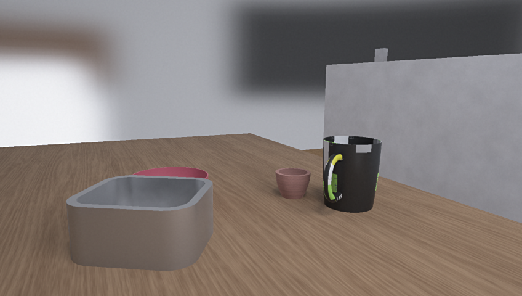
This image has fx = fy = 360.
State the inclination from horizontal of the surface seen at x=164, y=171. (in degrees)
87°
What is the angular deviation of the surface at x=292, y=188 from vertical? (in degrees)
16°
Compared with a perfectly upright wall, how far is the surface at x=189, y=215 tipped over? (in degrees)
0°
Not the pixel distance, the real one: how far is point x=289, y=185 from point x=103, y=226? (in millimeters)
269 mm
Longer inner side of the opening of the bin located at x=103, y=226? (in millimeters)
110 mm
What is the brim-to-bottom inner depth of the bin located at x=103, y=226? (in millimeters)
49 mm
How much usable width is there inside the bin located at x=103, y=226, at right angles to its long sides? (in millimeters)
96 mm
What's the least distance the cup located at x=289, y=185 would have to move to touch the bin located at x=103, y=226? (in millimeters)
136 mm
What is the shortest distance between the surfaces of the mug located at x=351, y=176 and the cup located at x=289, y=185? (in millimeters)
21 mm
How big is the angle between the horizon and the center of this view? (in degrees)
10°
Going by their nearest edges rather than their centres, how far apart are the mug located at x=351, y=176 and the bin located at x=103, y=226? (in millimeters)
136 mm
